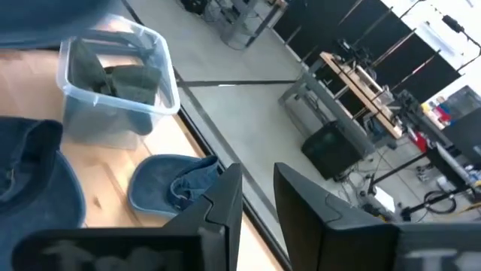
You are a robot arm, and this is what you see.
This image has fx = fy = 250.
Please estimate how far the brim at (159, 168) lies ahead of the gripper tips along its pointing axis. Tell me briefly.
342 mm or so.
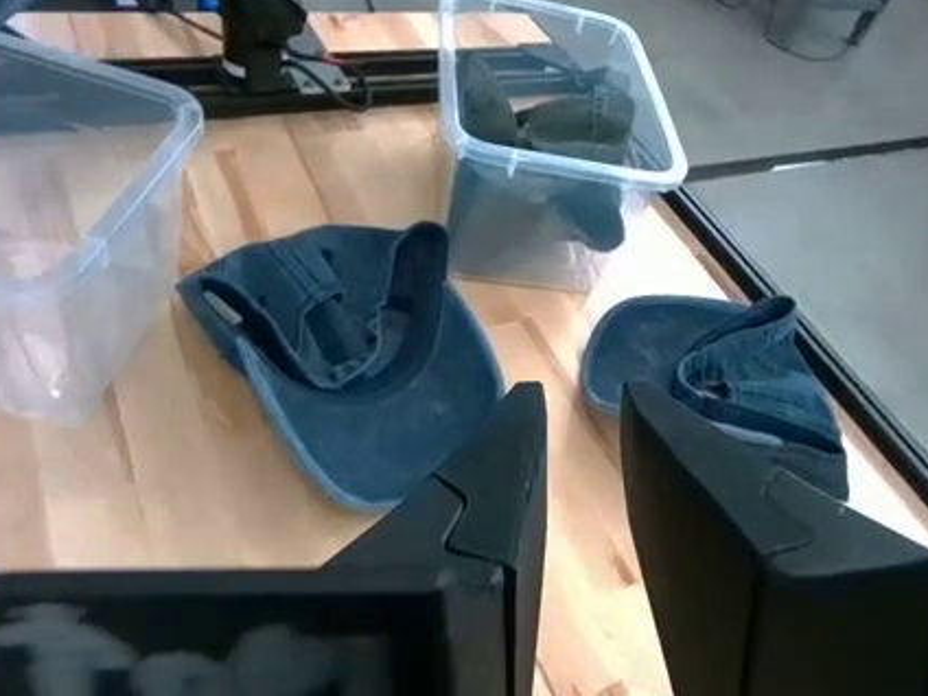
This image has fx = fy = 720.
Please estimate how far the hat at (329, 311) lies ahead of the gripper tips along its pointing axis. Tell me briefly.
388 mm or so.
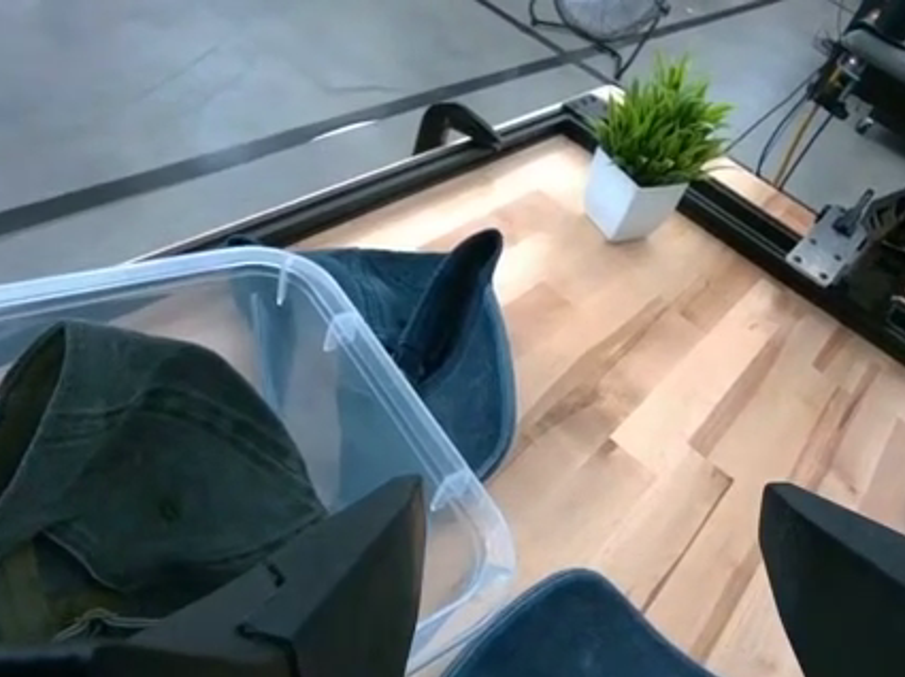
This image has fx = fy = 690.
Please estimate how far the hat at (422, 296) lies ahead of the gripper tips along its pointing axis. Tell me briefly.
352 mm or so.
